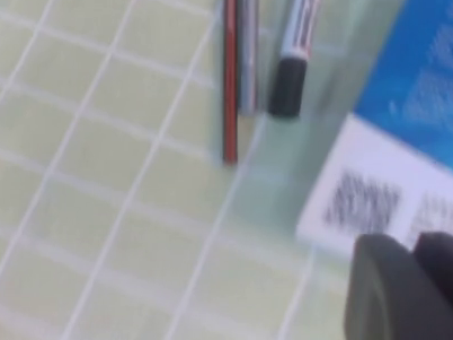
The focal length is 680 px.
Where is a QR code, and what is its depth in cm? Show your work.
Location: (364, 203)
Opposite edges: (354, 232), (371, 180)
Size in pixels = √((371 − 354)² + (232 − 180)²) = 55 px
Real size ≈ 2.5 cm
Depth = focal length × real size ÷ size in pixels = 680 × 2.5 ÷ 55 = 30.9 cm
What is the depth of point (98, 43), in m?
0.39
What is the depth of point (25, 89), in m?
0.39
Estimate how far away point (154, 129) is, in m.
0.37
